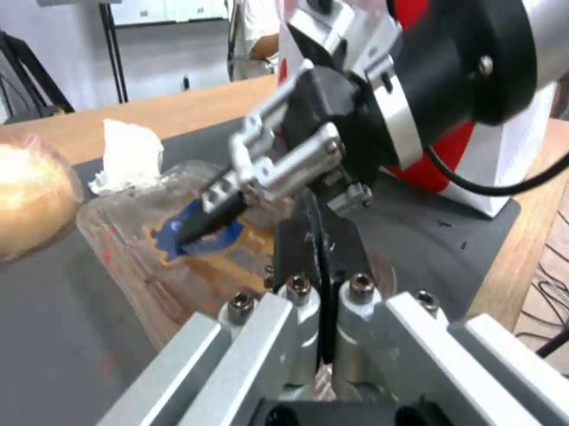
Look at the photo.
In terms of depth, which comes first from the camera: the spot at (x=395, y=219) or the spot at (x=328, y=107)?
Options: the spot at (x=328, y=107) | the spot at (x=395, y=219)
the spot at (x=328, y=107)
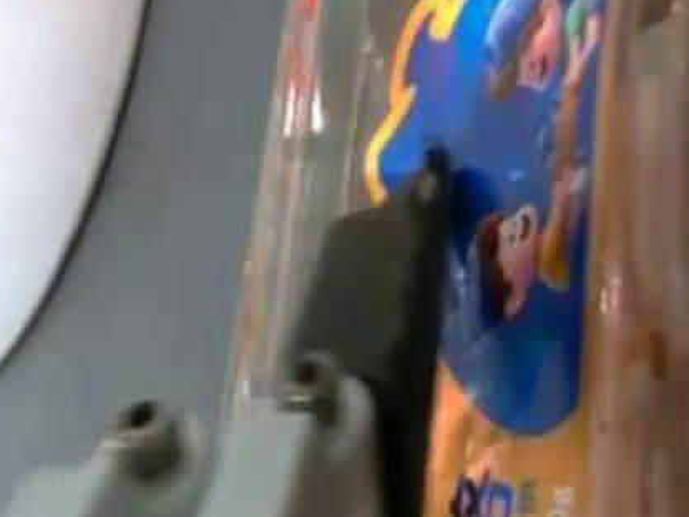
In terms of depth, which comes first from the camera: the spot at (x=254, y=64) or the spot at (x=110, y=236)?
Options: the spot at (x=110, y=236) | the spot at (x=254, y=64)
the spot at (x=254, y=64)
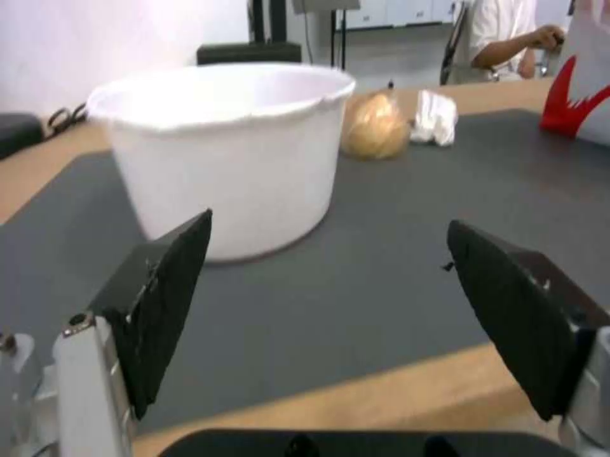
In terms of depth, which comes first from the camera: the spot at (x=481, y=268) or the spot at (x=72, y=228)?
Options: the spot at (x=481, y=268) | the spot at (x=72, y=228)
the spot at (x=481, y=268)
